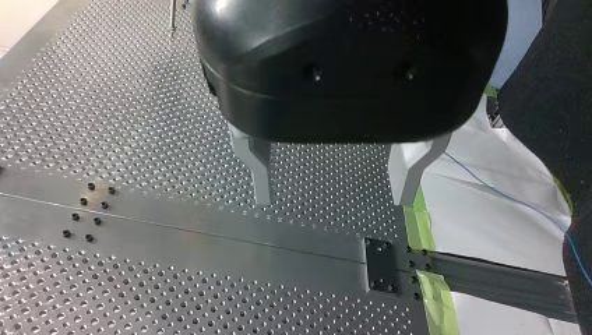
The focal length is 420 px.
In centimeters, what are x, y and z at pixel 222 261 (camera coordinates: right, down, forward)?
(-11.6, 12.0, 62.9)

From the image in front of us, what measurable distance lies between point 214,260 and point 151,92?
396mm

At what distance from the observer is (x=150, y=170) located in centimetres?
70.6

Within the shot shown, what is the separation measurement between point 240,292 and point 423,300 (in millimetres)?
293

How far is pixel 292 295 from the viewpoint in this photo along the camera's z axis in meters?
0.622

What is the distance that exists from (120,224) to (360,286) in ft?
1.228

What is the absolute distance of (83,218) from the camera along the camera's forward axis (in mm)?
614

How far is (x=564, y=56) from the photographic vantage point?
1.006 m

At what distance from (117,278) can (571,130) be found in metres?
1.005

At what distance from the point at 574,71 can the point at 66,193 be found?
107.5cm

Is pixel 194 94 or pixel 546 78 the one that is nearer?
pixel 194 94

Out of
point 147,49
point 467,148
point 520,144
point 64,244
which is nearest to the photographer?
point 64,244

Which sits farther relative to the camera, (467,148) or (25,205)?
(467,148)

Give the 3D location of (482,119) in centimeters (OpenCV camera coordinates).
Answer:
(49.6, -16.8, 116.4)

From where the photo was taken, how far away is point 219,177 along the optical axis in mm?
736

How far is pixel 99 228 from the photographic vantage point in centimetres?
61.2

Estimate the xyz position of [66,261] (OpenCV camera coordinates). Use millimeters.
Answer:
(-311, 107, 566)

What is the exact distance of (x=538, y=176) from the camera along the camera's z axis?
1022 mm

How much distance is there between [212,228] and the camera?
66.3cm

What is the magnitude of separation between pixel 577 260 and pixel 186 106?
814 mm

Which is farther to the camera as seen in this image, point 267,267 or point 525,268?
point 525,268

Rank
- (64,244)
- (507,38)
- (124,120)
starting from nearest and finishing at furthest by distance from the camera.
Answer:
(64,244), (124,120), (507,38)

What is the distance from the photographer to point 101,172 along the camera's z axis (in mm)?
677
